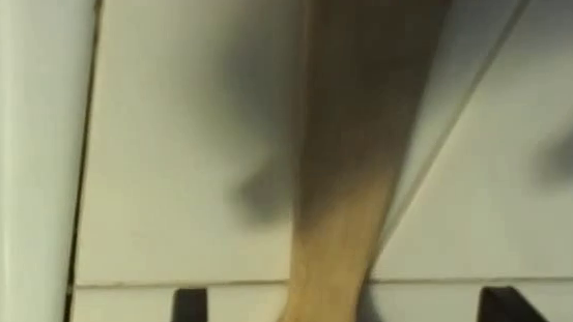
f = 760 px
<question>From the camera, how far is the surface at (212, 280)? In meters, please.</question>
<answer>0.21 meters</answer>
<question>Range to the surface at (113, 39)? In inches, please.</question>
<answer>6 inches</answer>
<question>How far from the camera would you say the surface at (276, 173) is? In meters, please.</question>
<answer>0.18 meters</answer>
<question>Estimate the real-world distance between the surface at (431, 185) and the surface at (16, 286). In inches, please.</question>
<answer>4 inches</answer>
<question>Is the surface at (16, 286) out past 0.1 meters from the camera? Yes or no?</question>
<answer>yes</answer>
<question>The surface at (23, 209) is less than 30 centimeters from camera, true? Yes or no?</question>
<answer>yes</answer>
